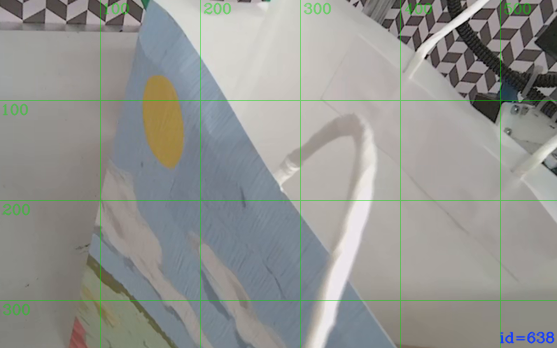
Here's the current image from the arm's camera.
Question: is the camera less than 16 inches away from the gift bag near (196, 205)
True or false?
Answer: True

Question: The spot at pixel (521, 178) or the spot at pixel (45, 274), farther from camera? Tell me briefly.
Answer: The spot at pixel (45, 274) is further away.

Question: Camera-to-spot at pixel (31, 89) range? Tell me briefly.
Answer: I'd estimate 19.0 inches.

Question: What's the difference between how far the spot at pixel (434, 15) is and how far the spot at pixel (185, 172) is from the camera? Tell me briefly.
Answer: Approximately 27.9 inches.

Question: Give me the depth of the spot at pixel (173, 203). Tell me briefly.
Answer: Maybe 7.1 inches.

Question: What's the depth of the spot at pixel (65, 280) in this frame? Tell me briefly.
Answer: Its depth is about 14.4 inches.

